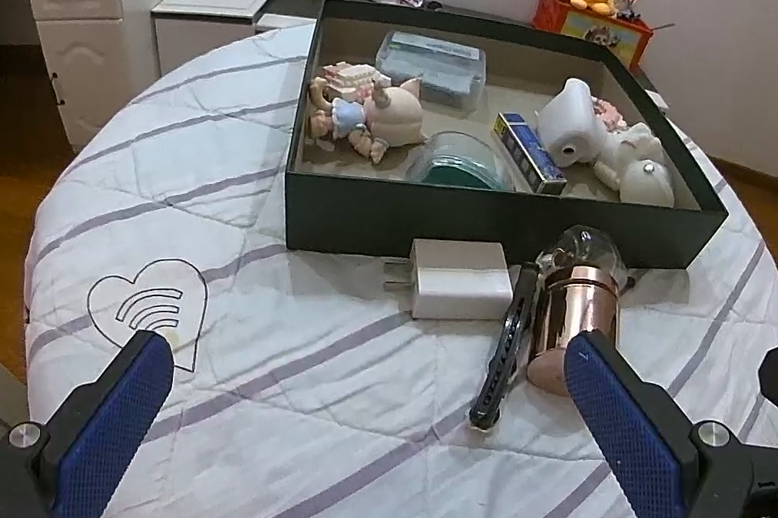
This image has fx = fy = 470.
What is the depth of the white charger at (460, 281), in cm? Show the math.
Real size ≈ 4.2 cm
Edges: (460, 320), (461, 241)
Size in the image = √((461 − 460)² + (320 − 241)²) = 79 px
Depth = focal length × real size / size in the image = 470 × 4.2 / 79 = 25.0 cm
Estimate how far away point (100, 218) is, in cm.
24.9
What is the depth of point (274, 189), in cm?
28.8
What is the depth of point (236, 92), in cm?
35.8
